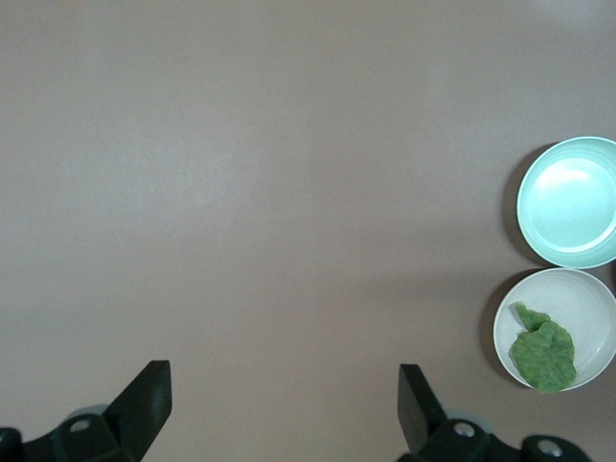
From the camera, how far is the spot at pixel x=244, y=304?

61.5 cm.

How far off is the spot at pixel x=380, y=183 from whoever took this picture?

59.7 cm.

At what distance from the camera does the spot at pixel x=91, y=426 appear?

10.3 cm.

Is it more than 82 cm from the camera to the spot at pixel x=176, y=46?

Nope.

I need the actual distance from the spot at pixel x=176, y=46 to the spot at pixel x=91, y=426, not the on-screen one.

59.8 cm.

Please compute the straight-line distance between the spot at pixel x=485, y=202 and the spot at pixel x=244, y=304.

41.2 cm.

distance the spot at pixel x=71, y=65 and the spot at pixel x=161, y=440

61.4 cm.

